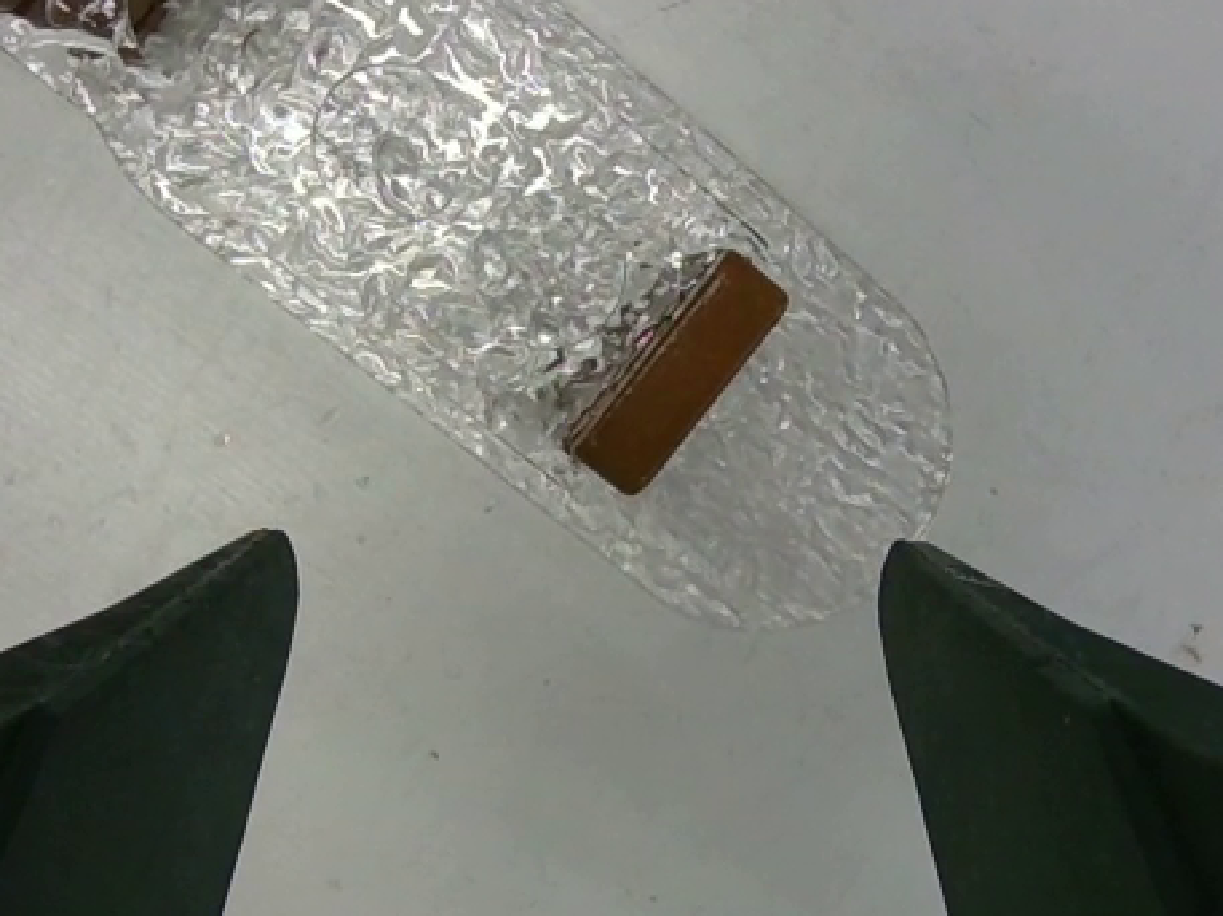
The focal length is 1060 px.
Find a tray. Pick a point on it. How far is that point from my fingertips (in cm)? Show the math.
Where the fingertips would meet: pixel (584, 563), depth: about 14.9 cm
Tray: pixel (426, 113), depth: about 30.1 cm
Forward = object depth - fingertip depth = 30.1 - 14.9 = 15.2 cm
Right of the fingertips: about -4.8 cm
Down from the fingertips: about -10.9 cm
Total distance = sqrt(forward^2 + right^2 + down^2) = sqrt(15.2^2 + (-4.8)^2 + (-10.9)^2) = 19.3 cm
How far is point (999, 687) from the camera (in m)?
0.106
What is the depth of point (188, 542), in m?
0.313
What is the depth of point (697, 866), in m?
0.343
